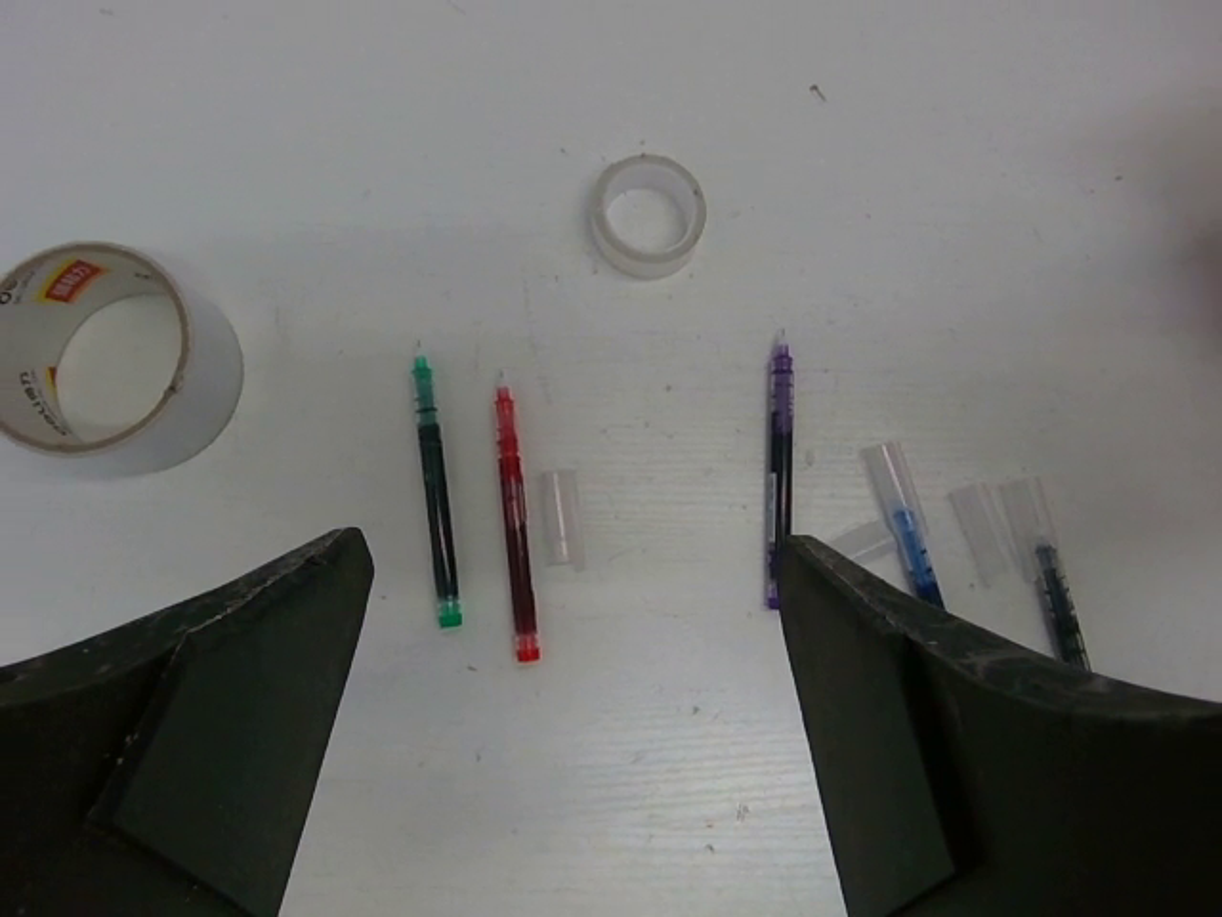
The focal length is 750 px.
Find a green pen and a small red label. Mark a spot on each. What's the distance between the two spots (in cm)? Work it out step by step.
Green pen: pixel (426, 409), depth ≈ 31.9 cm
Small red label: pixel (79, 272), depth ≈ 29.9 cm
Offset in the image plane ≈ 14.7 cm
Depth offset = 31.9 - 29.9 = 2.0 cm
Distance = sqrt(offset in the image plane^2 + depth offset^2) = sqrt(14.7^2 + 2.0^2) = 14.8 cm
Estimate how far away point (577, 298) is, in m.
0.335
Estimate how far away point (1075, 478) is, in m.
0.333
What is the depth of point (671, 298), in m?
0.337
